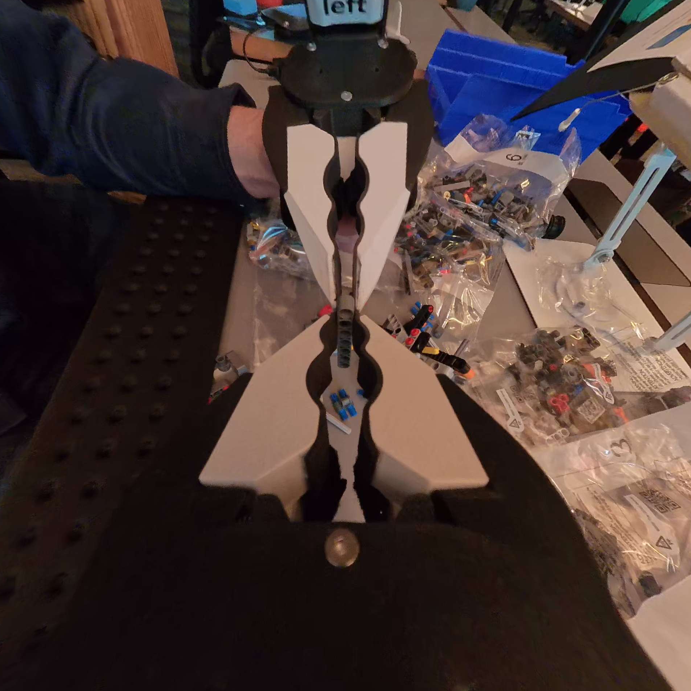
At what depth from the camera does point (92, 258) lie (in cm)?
38.4

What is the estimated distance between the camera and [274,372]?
94mm

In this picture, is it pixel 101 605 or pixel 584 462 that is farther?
pixel 584 462

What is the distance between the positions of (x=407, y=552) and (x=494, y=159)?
0.51 metres

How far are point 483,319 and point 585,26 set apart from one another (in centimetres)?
280.1

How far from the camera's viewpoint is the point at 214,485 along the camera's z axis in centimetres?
6.3

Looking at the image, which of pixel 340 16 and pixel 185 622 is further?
pixel 340 16

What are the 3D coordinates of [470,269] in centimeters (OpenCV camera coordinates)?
(14.6, -8.9, 34.1)

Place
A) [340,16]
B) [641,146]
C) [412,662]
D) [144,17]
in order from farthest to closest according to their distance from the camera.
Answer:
1. [641,146]
2. [144,17]
3. [340,16]
4. [412,662]

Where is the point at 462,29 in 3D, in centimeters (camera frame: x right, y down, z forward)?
(34.7, -93.9, 86.6)

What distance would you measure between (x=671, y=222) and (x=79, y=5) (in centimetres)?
253.0

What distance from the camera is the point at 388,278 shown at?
1.041ft

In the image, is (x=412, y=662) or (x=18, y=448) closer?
(x=412, y=662)

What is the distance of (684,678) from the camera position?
0.560 feet

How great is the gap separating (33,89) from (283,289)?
0.26 m

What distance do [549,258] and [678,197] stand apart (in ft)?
7.63

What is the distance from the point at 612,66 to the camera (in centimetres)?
33.1

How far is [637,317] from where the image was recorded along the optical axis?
0.35 meters

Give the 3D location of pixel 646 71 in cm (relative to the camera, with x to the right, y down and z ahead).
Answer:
(28.9, -26.3, 28.0)

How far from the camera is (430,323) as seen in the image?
0.29 m

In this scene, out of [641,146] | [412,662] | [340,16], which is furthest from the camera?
[641,146]

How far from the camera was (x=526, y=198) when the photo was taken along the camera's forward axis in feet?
1.32

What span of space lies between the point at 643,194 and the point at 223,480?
45.9cm
